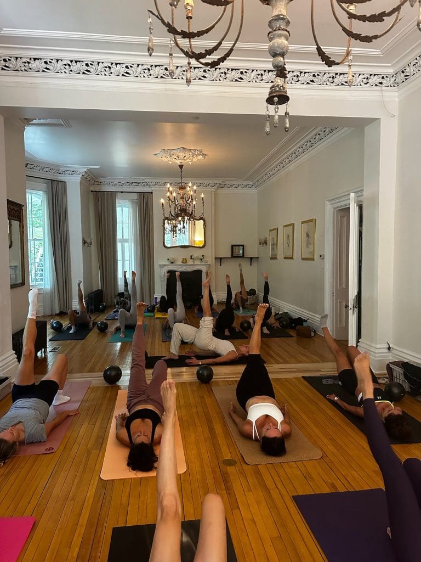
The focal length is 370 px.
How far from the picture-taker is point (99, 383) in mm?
4406

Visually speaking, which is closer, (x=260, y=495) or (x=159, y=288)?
(x=260, y=495)

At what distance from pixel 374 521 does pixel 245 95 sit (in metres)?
4.03

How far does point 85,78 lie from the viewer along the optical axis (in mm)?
3898

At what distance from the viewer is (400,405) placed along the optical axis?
146 inches

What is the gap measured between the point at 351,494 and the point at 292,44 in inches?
158

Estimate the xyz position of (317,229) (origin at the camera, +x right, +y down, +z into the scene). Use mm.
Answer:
(1939, -942, 6680)

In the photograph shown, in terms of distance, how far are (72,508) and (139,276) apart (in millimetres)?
8328

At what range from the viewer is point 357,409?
3.44 metres

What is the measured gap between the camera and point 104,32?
3516 millimetres

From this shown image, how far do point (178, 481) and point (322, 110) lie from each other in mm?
4018

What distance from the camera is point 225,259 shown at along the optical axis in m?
10.9

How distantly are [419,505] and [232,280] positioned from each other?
30.3 ft

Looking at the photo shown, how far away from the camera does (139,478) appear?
2574mm

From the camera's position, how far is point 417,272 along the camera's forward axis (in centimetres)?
403

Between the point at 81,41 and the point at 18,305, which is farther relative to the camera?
the point at 18,305

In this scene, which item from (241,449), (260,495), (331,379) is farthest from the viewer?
(331,379)

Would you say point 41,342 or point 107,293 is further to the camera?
point 107,293

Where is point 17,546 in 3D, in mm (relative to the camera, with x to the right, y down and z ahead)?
(-1033, 1420, 1964)

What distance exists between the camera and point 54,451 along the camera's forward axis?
2924mm

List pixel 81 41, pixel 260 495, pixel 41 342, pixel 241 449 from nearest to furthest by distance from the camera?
pixel 260 495 → pixel 241 449 → pixel 81 41 → pixel 41 342

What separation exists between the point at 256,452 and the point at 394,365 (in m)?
2.16

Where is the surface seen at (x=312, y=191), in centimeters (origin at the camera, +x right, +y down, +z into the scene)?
(190, -168, 687)
